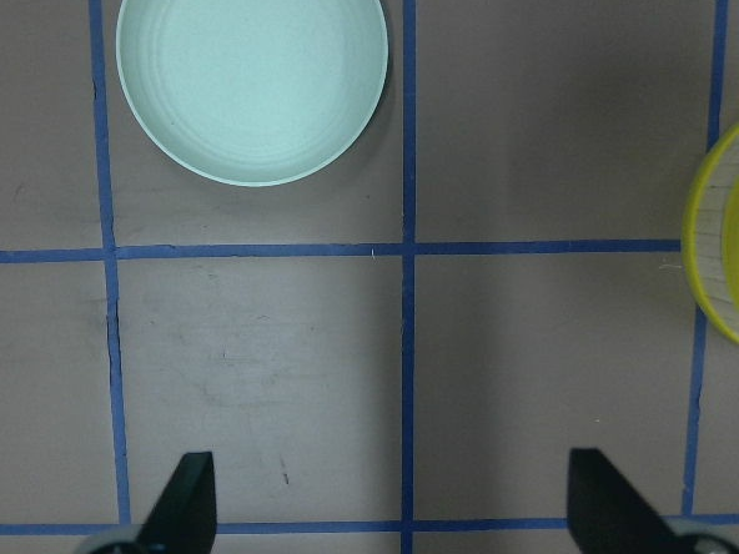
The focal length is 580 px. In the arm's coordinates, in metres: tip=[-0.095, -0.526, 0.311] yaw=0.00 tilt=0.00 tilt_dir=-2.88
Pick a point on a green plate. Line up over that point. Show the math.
Green plate: pixel (251, 66)
Going straight down, the gripper lands at: (360, 286)
Error right in the picture ~ -0.083 m
Error up in the picture ~ 0.174 m
Picture right, in the arm's axes = (cos(yaw), sin(yaw)) = (cos(0.00), sin(0.00)) = (1.000, 0.000)
Picture up, in the arm's axes = (-sin(yaw), cos(yaw)) = (0.000, 1.000)
Move = error right * picture right + error up * picture up = -0.083 * (1.000, 0.000) + 0.174 * (0.000, 1.000) = (-0.083, 0.174) m
Target = tip + move = (-0.095, -0.526) + (-0.083, 0.174) = (-0.178, -0.352) m
Length of the move = sqrt((-0.083)**2 + 0.174**2) = 0.193 m
Lined up before moving (within 0.02 m)? 0.193 >= 0.02, so no
